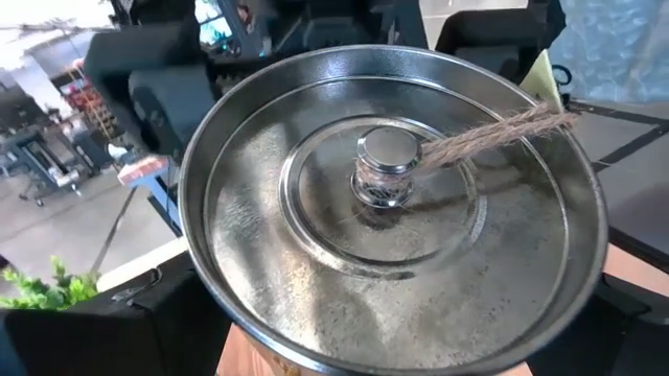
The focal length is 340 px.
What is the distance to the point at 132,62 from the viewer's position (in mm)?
130

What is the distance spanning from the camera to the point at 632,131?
1864 mm

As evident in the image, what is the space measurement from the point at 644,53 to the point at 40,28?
18.181ft

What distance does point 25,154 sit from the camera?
4.20 metres

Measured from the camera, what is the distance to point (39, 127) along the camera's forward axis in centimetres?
423.0

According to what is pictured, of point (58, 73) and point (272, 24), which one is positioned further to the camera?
point (58, 73)

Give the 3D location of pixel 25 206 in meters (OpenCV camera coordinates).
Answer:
(-4.151, 0.199, 4.471)

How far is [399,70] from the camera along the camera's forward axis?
0.09 m

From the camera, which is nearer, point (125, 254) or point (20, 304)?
point (20, 304)

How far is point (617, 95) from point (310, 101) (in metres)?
2.81

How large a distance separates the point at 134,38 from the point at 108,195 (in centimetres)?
484.1

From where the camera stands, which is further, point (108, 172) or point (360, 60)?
point (108, 172)

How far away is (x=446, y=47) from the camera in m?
0.15

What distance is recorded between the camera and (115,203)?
3825 mm

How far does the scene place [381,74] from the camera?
0.09 m

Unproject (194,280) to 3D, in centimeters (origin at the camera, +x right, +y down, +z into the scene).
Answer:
(-3.0, 1.9, 7.2)

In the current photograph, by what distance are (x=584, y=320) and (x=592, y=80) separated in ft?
9.40
